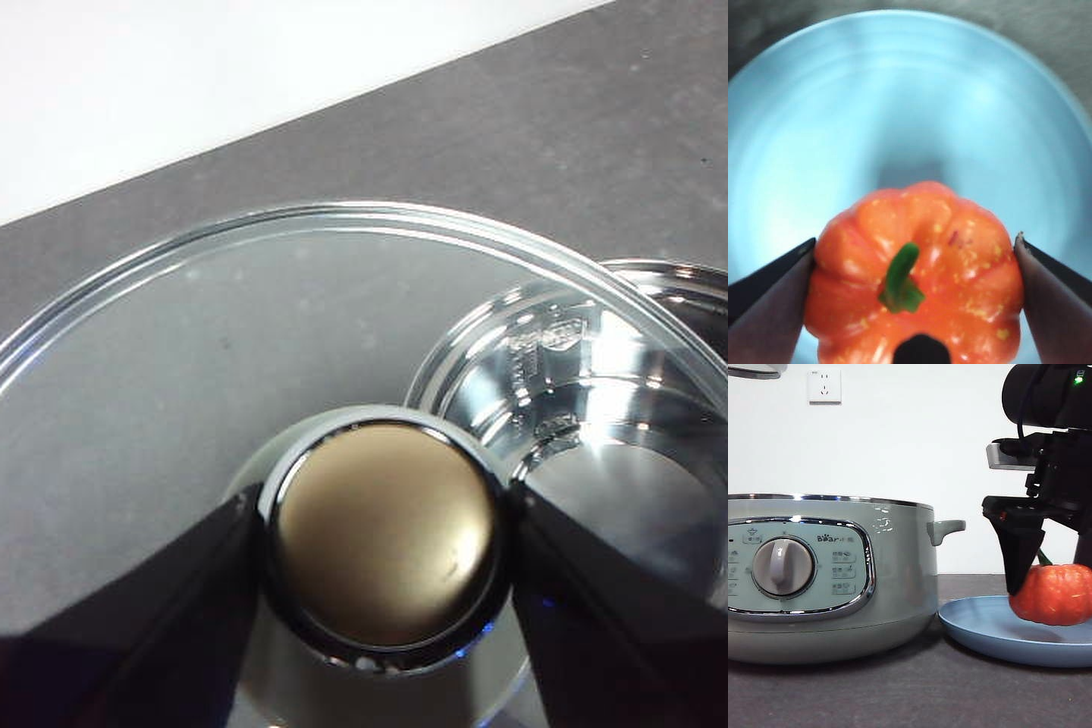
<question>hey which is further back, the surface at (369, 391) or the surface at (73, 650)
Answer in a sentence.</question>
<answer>Out of the surface at (369, 391) and the surface at (73, 650), the one further from the camera is the surface at (369, 391).</answer>
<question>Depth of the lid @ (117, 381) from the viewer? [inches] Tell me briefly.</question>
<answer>The lid @ (117, 381) lies at roughly 23.8 inches from the camera.</answer>
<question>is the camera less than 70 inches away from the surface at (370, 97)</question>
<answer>Yep</answer>
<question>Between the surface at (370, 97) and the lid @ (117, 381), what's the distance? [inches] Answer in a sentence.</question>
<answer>The distance from the surface at (370, 97) to the lid @ (117, 381) is 17.3 inches.</answer>
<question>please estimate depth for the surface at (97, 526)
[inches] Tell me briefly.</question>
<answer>The scene depth at the surface at (97, 526) is 20.7 inches.</answer>
